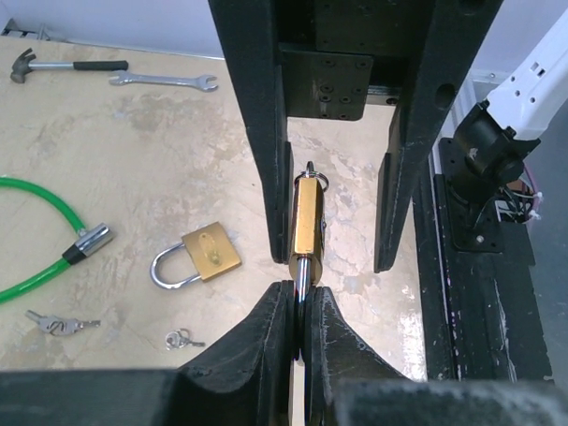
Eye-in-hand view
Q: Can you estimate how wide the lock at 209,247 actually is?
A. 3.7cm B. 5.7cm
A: B
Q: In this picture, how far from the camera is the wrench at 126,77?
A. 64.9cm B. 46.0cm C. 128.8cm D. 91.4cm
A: A
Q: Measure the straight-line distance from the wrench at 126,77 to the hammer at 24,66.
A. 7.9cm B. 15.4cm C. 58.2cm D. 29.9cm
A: B
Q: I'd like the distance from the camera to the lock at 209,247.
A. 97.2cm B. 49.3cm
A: B
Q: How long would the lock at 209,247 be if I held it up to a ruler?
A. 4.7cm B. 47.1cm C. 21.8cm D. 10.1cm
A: D
